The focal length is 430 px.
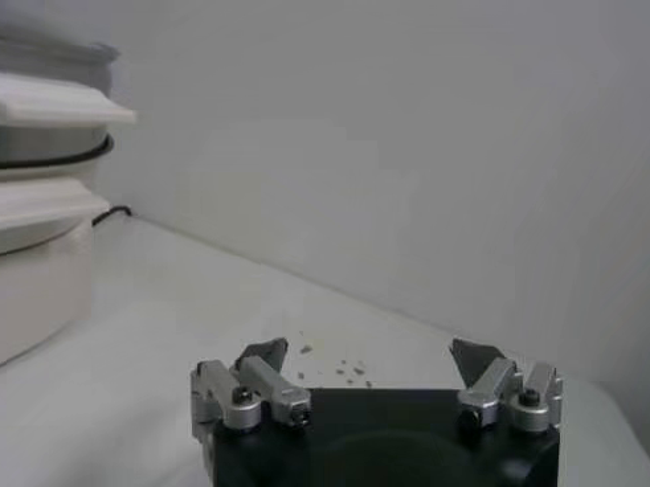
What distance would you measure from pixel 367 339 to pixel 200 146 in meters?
0.328

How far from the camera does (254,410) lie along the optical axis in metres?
0.144

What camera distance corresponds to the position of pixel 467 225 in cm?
49.6

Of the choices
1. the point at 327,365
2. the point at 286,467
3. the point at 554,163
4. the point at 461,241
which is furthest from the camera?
the point at 461,241

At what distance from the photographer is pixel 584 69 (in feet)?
1.381

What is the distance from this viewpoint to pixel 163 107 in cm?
57.8

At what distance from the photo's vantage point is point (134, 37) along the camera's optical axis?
22.39 inches

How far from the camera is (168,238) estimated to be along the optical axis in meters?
0.594

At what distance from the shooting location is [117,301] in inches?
16.86

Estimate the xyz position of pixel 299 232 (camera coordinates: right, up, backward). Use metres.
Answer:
(-0.032, 0.014, -0.563)

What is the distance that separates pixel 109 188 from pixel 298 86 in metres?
0.320

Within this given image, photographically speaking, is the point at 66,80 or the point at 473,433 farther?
the point at 66,80

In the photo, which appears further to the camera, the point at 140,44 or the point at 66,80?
the point at 140,44

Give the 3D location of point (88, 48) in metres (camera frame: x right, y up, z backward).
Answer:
(-0.152, 0.125, -0.286)

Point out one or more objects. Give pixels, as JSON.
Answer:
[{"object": "steamer", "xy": [1, 134]}]

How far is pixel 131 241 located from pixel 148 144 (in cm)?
13.6

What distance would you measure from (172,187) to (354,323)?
0.312m

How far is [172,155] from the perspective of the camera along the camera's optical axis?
1.938ft
